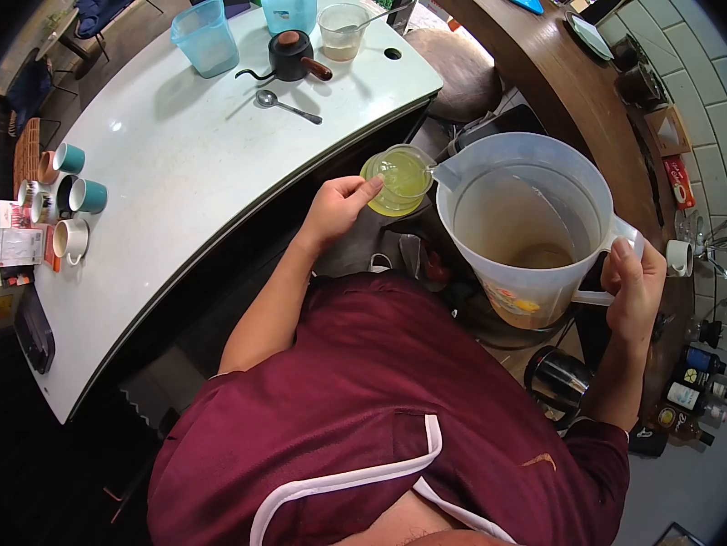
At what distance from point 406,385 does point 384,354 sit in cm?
4.8

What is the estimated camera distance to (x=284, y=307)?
339 millimetres

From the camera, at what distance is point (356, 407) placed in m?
0.181

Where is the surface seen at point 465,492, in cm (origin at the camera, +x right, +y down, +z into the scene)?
(6.1, 13.2, 12.1)

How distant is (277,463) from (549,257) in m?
0.413

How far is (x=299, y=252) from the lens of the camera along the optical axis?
0.340 meters

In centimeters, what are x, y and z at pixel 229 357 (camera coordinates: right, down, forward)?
(-18.4, 11.3, 33.9)

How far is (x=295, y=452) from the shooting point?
148 millimetres

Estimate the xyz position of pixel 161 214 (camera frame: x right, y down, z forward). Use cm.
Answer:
(-36.7, -10.9, 40.2)

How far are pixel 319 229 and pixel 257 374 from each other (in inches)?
7.34

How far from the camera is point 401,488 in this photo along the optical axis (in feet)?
0.407

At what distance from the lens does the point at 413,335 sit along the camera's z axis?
30.6cm

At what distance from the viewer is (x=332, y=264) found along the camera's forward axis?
1.431 m

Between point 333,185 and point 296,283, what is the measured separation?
13.4 cm

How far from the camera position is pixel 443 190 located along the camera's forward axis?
0.873ft

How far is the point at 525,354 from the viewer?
2.359ft
